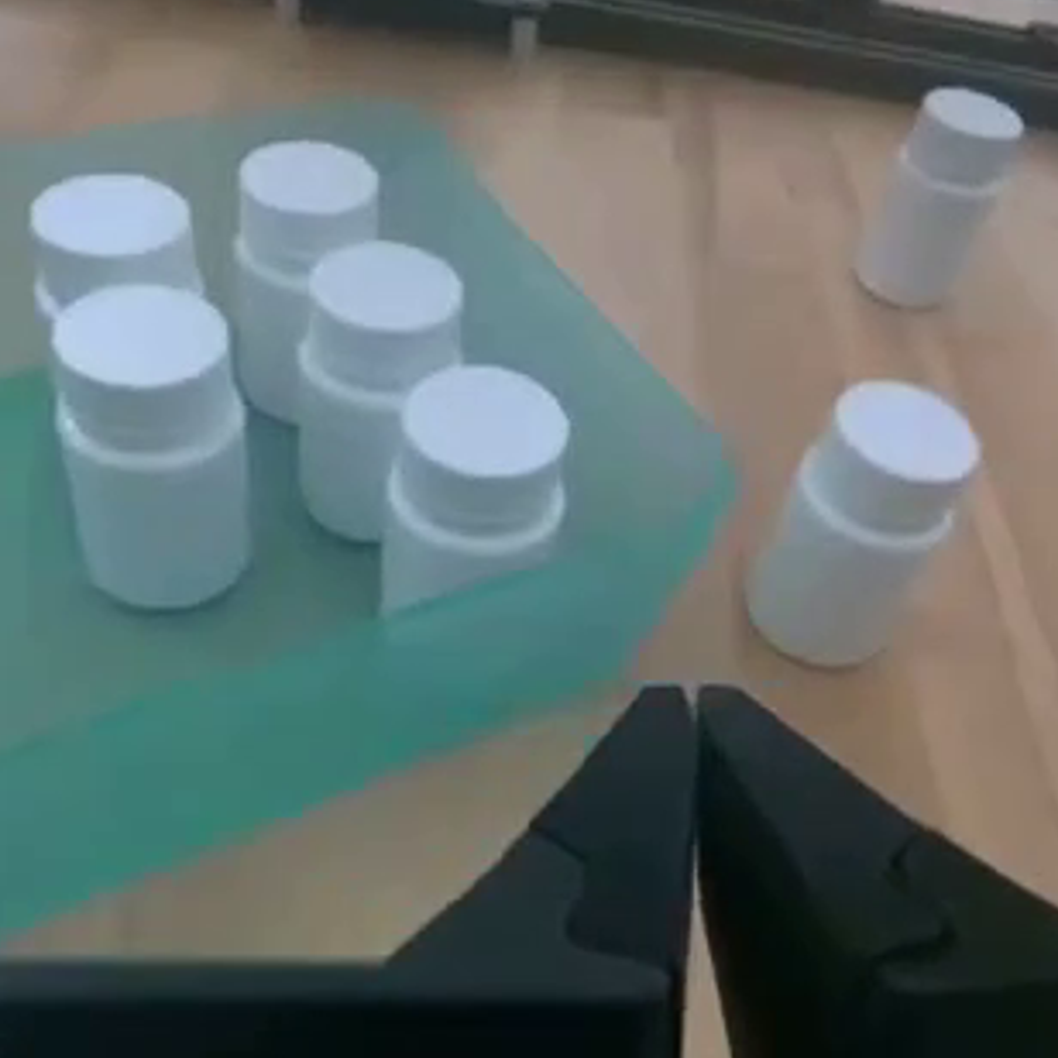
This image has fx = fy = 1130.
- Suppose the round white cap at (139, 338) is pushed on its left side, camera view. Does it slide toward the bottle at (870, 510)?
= yes
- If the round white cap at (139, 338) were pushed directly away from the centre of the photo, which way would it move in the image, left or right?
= left
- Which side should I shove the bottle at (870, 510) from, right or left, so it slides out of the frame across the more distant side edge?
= right
